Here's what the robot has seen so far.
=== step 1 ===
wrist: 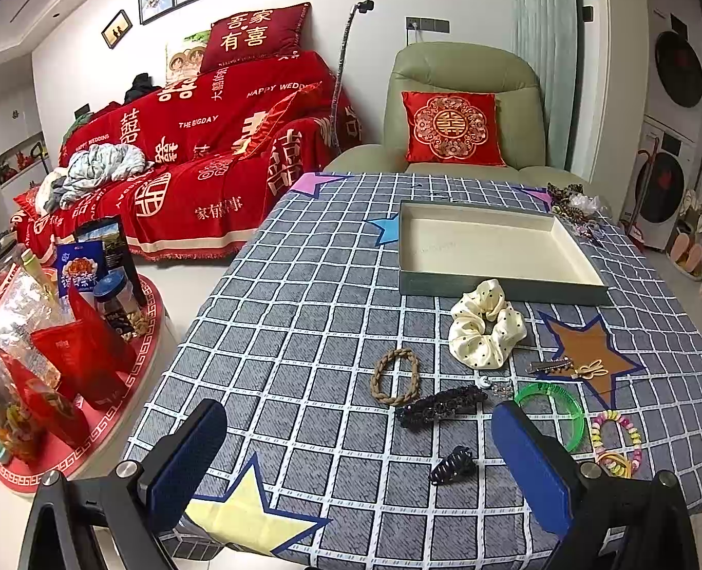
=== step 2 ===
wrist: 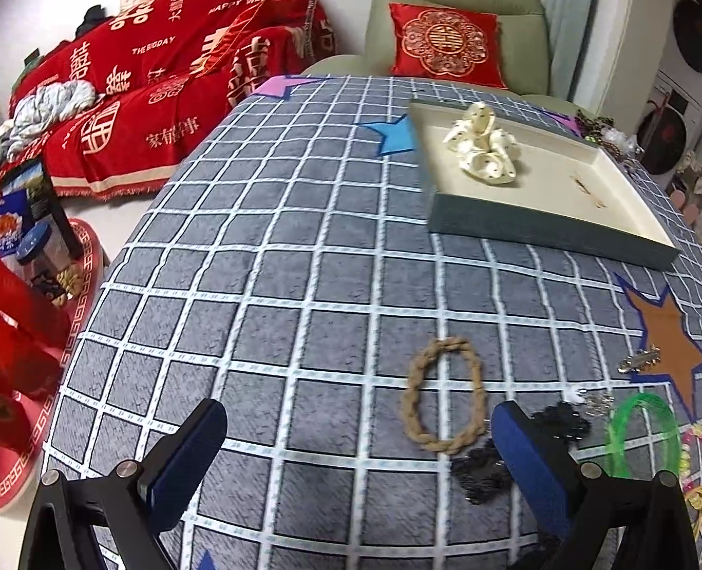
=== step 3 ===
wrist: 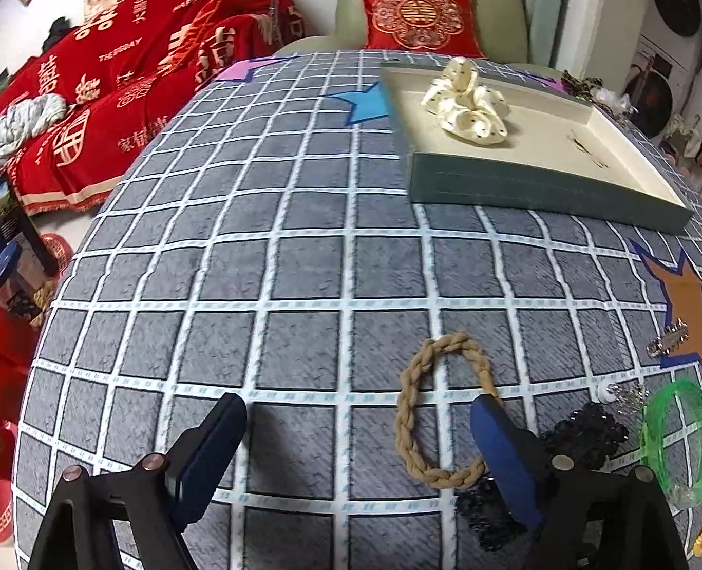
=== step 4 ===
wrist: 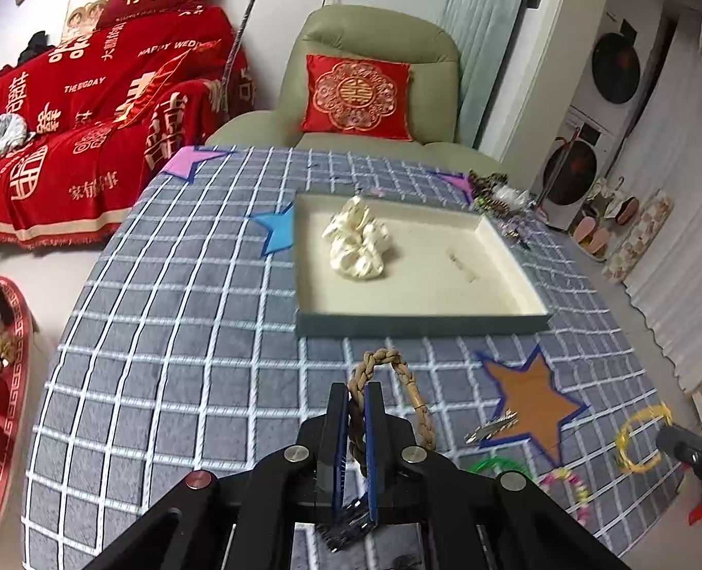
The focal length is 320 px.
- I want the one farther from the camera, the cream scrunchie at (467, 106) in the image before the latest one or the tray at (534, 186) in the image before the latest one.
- That's the cream scrunchie.
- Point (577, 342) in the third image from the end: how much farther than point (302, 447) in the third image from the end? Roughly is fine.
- 33 millimeters.
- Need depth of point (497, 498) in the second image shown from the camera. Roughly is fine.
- About 114 millimeters.
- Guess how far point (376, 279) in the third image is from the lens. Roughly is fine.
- Estimated at 150 millimeters.
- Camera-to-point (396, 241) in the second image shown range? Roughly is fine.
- Maybe 216 millimeters.
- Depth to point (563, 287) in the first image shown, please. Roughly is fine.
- That's 329 millimeters.
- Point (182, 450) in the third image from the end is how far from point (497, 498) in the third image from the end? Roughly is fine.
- Roughly 138 millimeters in a straight line.
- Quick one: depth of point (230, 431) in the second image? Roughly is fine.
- The depth is 137 millimeters.
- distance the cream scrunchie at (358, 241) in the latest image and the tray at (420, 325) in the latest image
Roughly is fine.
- 120 millimeters
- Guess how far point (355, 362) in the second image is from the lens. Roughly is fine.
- Close to 162 millimeters.
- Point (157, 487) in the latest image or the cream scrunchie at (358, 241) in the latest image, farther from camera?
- I'd go with the cream scrunchie at (358, 241) in the latest image.
